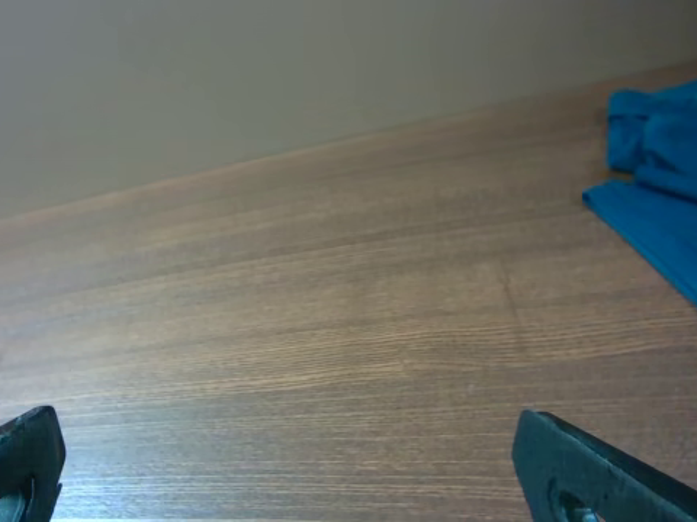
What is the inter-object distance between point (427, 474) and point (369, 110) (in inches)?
17.60

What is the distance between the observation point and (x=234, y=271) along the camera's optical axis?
1.394 feet

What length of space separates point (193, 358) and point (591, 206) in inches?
12.92

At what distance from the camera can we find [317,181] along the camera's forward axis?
52.7 centimetres

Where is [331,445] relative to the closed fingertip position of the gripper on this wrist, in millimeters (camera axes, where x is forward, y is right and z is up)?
(177, 0, -72)

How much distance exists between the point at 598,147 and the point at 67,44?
1.914 ft

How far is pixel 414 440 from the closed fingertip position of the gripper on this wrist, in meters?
0.189

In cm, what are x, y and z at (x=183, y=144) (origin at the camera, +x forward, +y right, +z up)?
(60.3, -21.8, 15.5)

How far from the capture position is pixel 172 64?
54.0 centimetres

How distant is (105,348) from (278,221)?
202 millimetres

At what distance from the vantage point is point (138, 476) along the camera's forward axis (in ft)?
0.912

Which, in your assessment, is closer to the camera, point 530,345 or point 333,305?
point 530,345

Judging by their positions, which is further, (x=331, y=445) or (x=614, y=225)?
(x=614, y=225)

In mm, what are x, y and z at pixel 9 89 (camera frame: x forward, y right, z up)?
(549, -429, 218)

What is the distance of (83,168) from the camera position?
0.620m

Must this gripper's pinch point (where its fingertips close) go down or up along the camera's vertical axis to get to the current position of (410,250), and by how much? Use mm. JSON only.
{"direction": "up", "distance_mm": 44}

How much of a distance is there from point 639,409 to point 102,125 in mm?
625

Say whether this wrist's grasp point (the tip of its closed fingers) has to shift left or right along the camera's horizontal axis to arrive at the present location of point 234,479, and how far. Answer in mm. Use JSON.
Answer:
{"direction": "left", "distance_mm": 56}

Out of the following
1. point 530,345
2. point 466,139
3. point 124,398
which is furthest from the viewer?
point 466,139

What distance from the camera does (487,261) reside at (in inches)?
14.41

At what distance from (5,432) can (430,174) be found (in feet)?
1.471

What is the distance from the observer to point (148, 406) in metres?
0.320

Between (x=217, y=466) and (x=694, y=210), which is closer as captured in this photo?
(x=217, y=466)

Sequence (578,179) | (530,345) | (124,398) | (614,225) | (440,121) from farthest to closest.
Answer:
(440,121) > (578,179) > (614,225) > (124,398) > (530,345)

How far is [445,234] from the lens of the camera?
404mm

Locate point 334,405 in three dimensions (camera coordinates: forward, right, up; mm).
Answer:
(292, -9, -89)

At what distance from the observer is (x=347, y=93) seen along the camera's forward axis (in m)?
0.570
